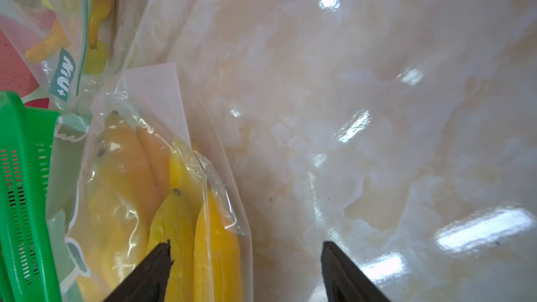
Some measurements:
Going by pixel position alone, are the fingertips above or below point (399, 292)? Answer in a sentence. In the picture, the fingertips are above point (399, 292).
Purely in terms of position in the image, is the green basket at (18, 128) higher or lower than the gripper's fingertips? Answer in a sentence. The green basket at (18, 128) is higher in the image.
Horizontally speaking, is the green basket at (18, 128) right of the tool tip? No.
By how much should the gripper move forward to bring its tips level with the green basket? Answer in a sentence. The approach-axis offset between the TCP and the green basket is 15.1 cm.
